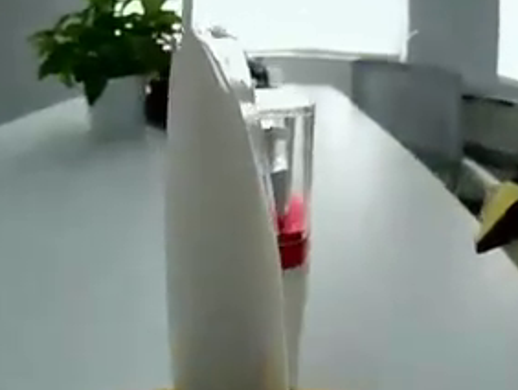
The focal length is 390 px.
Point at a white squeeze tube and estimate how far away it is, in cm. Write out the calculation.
Position in the image: (225, 297)
Edge pixels: (168, 263), (278, 256)
Span in the image = sqrt((278 - 168)**2 + (263 - 256)**2) = 110 px
Actual span ~ 2.3 cm
Depth = focal length * actual span / span in the image = 390 * 2.3 / 110 = 8.2 cm
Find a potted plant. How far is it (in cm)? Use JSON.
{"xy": [105, 48], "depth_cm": 68.8}
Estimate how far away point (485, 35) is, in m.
1.65
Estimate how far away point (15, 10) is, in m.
1.94
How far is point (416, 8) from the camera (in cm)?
169.0
